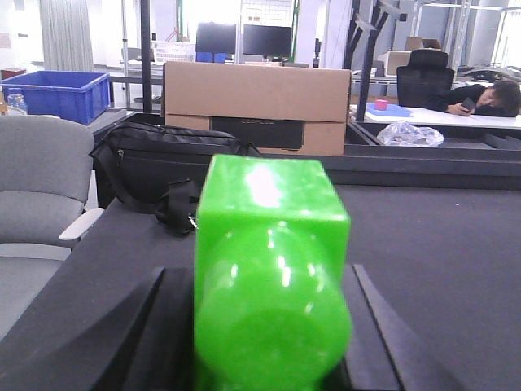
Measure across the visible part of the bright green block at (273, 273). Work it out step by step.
Physical size ≈ 3.1 cm
Opposite edges: (195, 273), (341, 273)
Size in pixels = 341 − 195 = 146 px
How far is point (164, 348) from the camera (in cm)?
7.9
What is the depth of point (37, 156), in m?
1.24
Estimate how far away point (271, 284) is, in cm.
7.2
